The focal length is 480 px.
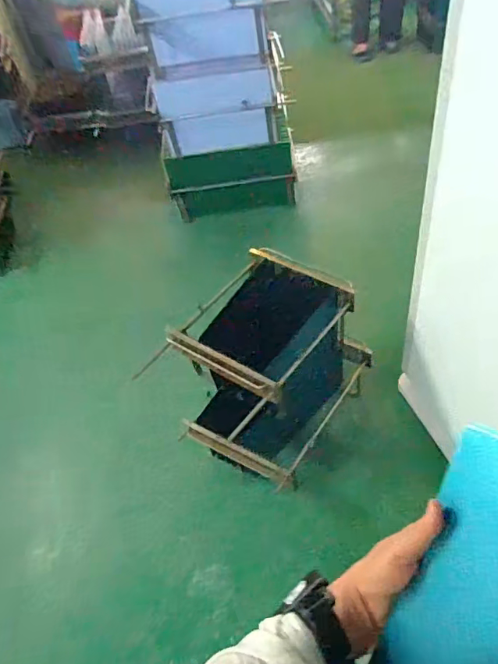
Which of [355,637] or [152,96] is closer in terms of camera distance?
[355,637]

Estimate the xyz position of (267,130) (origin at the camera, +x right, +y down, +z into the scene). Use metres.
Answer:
(0.106, -0.915, 2.479)

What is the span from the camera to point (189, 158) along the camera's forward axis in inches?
103.89

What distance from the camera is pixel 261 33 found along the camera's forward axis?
228.6 centimetres

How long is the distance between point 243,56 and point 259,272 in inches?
45.61

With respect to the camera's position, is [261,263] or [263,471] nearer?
[263,471]

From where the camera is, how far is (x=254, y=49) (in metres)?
2.296

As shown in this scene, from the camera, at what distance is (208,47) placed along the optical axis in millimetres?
2329

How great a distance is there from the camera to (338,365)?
5.524 feet

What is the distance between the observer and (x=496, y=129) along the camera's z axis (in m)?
1.046

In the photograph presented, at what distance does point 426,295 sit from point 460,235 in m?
0.259

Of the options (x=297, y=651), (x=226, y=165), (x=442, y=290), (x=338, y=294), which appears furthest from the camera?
(x=226, y=165)

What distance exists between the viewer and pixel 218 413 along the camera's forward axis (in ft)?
5.325

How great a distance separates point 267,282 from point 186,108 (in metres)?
1.178

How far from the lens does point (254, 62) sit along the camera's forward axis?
234.3 centimetres

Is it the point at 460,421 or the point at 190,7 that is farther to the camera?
the point at 190,7

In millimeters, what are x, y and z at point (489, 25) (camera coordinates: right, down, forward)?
(453, -558, 962)

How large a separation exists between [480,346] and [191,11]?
1.844 m

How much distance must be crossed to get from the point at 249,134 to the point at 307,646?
2.442 m

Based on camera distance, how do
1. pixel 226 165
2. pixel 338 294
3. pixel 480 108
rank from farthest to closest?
pixel 226 165, pixel 338 294, pixel 480 108

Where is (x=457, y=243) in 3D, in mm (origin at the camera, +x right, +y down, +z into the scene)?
(550, -225, 1272)

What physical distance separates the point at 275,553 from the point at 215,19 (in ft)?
7.012

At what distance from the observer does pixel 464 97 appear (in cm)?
106.4
